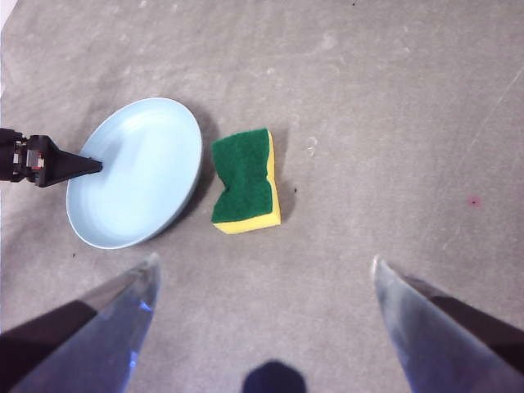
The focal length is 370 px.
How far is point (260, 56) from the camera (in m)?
0.468
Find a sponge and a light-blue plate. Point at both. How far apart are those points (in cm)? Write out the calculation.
Sponge: pixel (246, 206), depth ≈ 35.3 cm
Light-blue plate: pixel (146, 145), depth ≈ 48.2 cm
Offset in the image plane ≈ 15.8 cm
Depth offset = 48.2 - 35.3 = 12.9 cm
Total distance = sqrt(offset in the image plane^2 + depth offset^2) = sqrt(15.8^2 + 12.9^2) = 20.4 cm
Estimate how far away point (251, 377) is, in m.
0.328
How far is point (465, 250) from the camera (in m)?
0.297
